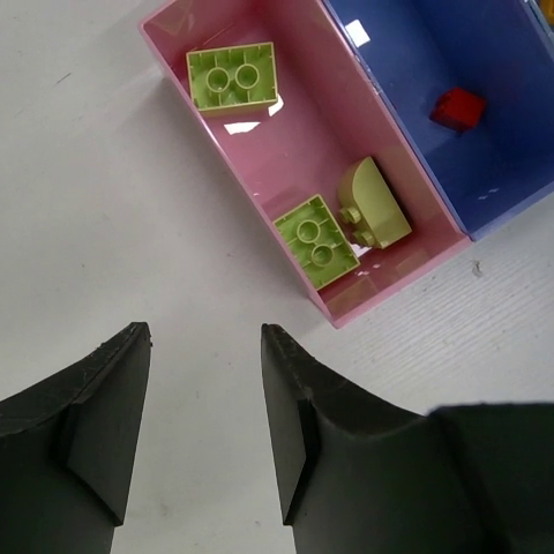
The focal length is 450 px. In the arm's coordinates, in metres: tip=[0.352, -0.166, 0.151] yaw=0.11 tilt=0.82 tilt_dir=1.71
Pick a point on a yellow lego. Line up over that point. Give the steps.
Yellow lego: at (371, 208)
Going straight down, the gripper lands at: (217, 293)
Gap right in the image ≈ 0.085 m
Gap up in the image ≈ 0.049 m
Image right, in the arm's axes = (cos(yaw), sin(yaw)) = (cos(0.11), sin(0.11)) = (0.994, 0.110)
Image up, in the arm's axes = (-sin(yaw), cos(yaw)) = (-0.110, 0.994)
Move = gap right × image right + gap up × image up = 0.085 × (0.994, 0.110) + 0.049 × (-0.110, 0.994) = (0.079, 0.058) m
Target = tip + move = (0.352, -0.166) + (0.079, 0.058) = (0.431, -0.108) m
Distance to move = √(0.079² + 0.058²) = 0.098 m
Already lined up (within 0.02 m)? 0.098 ≥ 0.02, so no
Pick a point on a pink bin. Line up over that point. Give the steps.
Pink bin: at (289, 152)
Going straight down, the gripper lands at: (217, 293)
Gap right in the image ≈ 0.045 m
Gap up in the image ≈ 0.085 m
Image right, in the arm's axes = (cos(yaw), sin(yaw)) = (cos(0.11), sin(0.11)) = (0.994, 0.110)
Image up, in the arm's axes = (-sin(yaw), cos(yaw)) = (-0.110, 0.994)
Move = gap right × image right + gap up × image up = 0.045 × (0.994, 0.110) + 0.085 × (-0.110, 0.994) = (0.035, 0.089) m
Target = tip + move = (0.352, -0.166) + (0.035, 0.089) = (0.387, -0.077) m
Distance to move = √(0.035² + 0.089²) = 0.096 m
Already lined up (within 0.02 m)? 0.096 ≥ 0.02, so no
